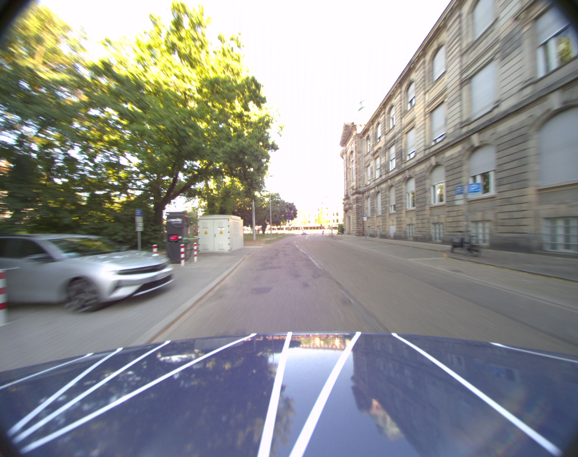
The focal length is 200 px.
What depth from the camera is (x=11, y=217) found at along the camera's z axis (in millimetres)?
6445

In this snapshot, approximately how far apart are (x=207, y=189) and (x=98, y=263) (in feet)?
75.1

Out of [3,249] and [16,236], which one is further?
[16,236]

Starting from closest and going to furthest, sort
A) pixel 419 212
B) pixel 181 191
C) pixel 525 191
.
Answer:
pixel 525 191
pixel 181 191
pixel 419 212

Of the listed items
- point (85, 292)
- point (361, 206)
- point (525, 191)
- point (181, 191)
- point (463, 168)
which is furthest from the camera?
point (361, 206)

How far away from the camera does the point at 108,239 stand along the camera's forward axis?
1017 centimetres

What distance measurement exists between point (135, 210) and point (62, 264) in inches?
326

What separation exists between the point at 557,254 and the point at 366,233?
847 inches

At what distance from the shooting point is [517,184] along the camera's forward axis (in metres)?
9.46

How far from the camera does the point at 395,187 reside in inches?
832

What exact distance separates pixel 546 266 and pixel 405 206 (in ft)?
41.6

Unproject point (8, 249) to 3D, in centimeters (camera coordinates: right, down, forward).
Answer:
(-544, 36, 391)

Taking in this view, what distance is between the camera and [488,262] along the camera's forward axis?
27.7 feet

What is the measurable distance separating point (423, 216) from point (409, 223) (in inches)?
90.4

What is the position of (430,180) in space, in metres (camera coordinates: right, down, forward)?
(11.02, -3.95, 15.91)

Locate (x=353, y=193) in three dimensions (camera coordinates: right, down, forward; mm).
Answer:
(11127, -6576, 35477)

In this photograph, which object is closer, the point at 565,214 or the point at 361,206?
the point at 565,214

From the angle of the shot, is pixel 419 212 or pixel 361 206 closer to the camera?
pixel 419 212

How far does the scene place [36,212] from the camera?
7.21m

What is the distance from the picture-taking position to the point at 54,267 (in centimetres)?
380

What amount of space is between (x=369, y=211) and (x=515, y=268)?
22857 mm

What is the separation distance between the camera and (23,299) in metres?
3.67

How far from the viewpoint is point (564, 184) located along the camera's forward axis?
26.5 feet
